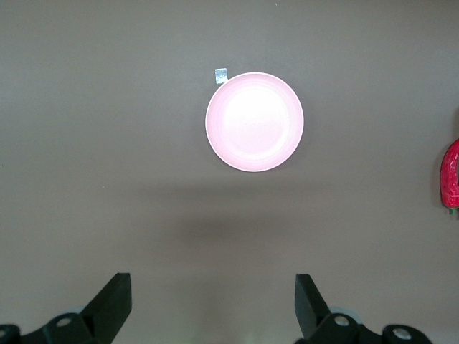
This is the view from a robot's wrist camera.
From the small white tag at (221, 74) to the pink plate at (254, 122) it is 11.9 cm.
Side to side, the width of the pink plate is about 20.0 cm.
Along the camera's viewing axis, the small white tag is 56.3 cm out.
